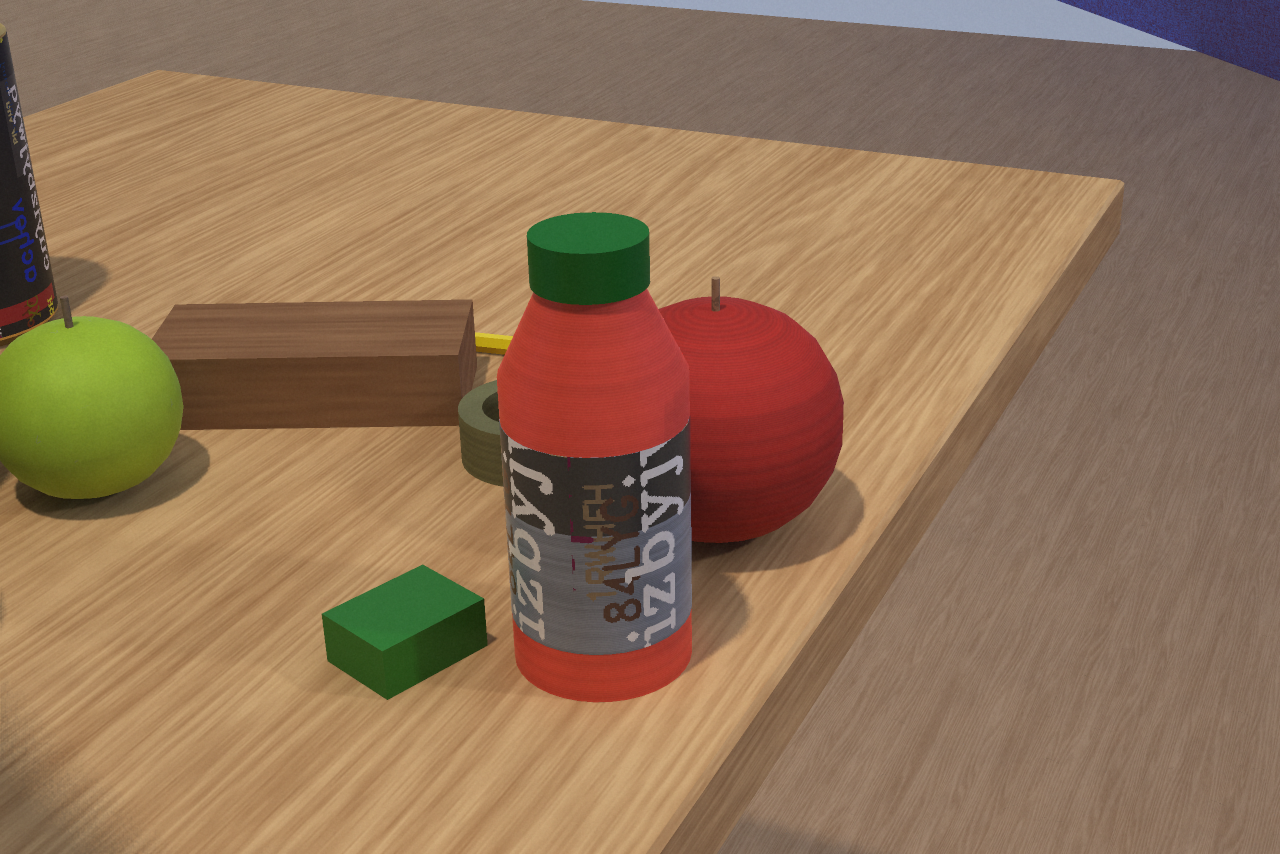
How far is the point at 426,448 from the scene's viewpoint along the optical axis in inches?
22.62

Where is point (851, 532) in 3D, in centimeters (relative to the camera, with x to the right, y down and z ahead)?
(6.6, 3.3, 51.7)

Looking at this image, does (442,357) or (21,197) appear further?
(21,197)

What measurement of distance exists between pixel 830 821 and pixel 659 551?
1364 millimetres

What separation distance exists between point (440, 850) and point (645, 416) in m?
0.11

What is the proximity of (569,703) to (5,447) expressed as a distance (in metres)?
0.21

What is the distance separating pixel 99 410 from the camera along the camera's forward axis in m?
0.52

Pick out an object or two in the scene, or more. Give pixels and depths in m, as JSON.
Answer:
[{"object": "block", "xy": [405, 631], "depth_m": 0.444}]

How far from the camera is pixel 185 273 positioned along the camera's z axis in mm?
732

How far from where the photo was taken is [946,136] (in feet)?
12.78

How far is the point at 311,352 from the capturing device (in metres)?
0.58

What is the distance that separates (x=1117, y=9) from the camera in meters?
4.88

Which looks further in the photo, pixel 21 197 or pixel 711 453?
pixel 21 197

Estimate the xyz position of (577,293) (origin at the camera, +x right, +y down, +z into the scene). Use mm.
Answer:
(-15, -32, 399)

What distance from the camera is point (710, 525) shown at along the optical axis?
1.595ft

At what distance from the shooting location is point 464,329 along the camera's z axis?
0.60m

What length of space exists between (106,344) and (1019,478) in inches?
78.38

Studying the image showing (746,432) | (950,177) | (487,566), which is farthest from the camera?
(950,177)
